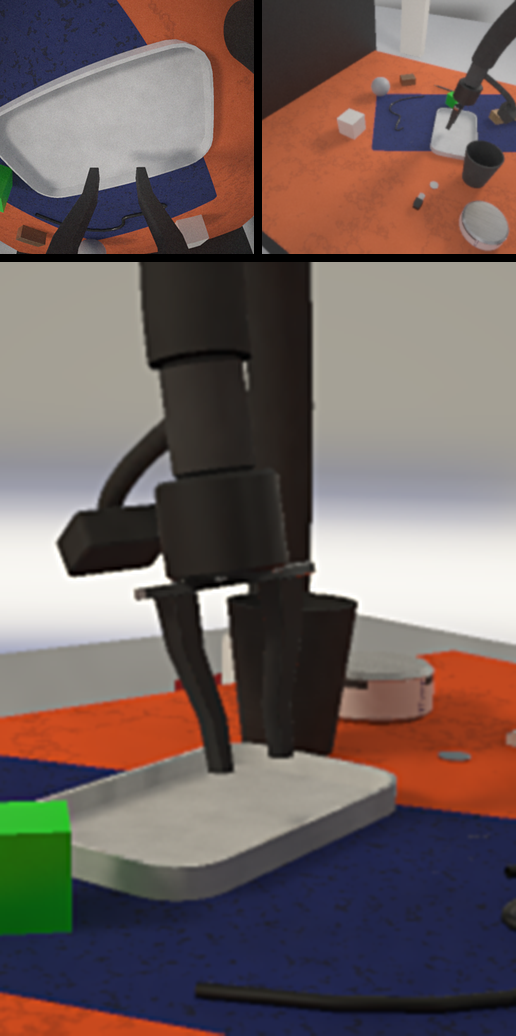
1. What's the camera depth reading for the ball at [91, 247]? Answer in a sentence.
In this image, the depth of the ball at [91, 247] is roughly 28.7cm.
2. how far away is the spot at [111, 234] from the camera in this shot
Answer in a sentence.
The depth of the spot at [111, 234] is 31.3cm.
3. Measure the block at [31, 236] to the tray at [110, 120], straight line. Answer in a sentence.
A string stretched from the block at [31, 236] to the tray at [110, 120] would measure 31.1cm.
4. From the camera's point of view, is the tray at [110, 120] more than 30cm away?
no
5. How far back from the lens is the spot at [219, 172]? Answer in a sentence.
The spot at [219, 172] appears at a camera distance of 21.8cm.
